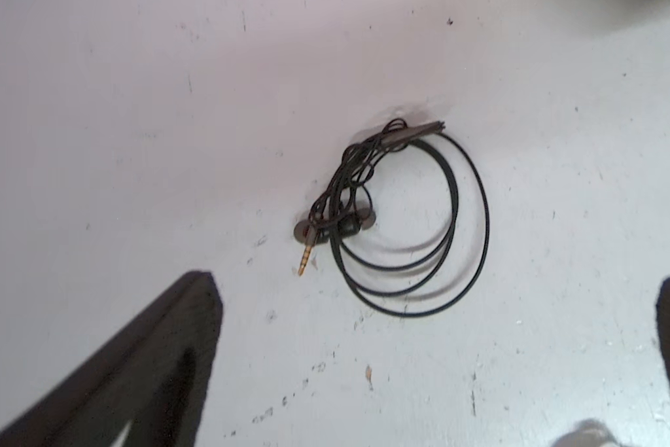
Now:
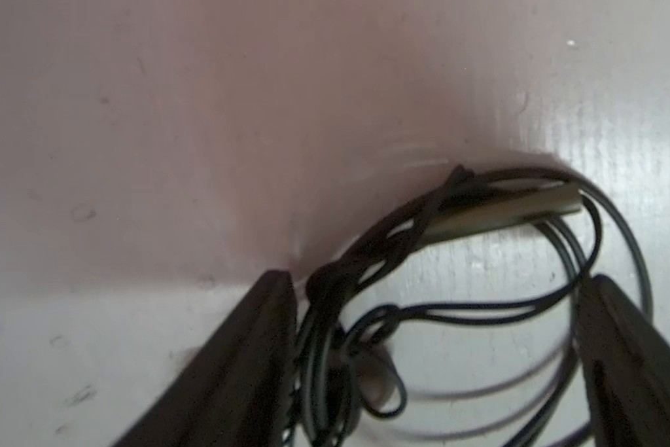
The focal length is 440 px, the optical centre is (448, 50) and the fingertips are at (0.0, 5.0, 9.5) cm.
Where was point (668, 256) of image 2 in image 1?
[501, 166]
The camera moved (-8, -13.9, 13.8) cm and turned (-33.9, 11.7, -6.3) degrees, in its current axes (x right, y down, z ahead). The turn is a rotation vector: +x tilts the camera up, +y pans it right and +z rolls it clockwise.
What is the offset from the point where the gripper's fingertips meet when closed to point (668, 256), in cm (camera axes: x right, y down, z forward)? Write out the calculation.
Same point in image 1: (501, 166)
Lens distortion: small
Without the rotation = (501, 166) rotated by (33.9, -11.7, 6.3) degrees = (410, -103)
Disparity in y = -103 − 256 = -359 px
Pixels from centre = -103 − 50 = -153 px
Depth = (focal length × move down − pixels from centre × move ahead) ÷ disparity = (440 × (-13.9) − (-153) × 13.8) ÷ (-359) = (-6116 − (-2111.4)) ÷ (-359) = -4004.6 ÷ (-359) = 11.2 cm
Right of the camera ≈ 5.6 cm
Down from the camera ≈ 4.9 cm
From the fingertips = (right, down, depth) − fingertips = (5.6, 4.9, 11.2) − (0.0, 5.0, 9.5) = (5.6, -0.1, 1.7) cm
Between the fingers? no
